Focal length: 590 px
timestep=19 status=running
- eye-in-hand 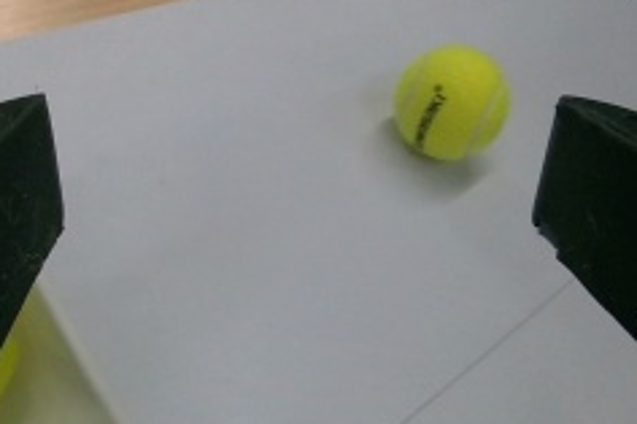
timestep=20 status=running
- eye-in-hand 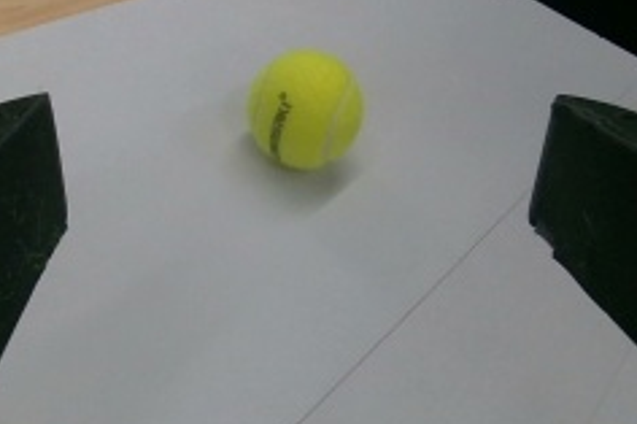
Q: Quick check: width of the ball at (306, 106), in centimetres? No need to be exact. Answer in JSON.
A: {"estimate_cm": 6}
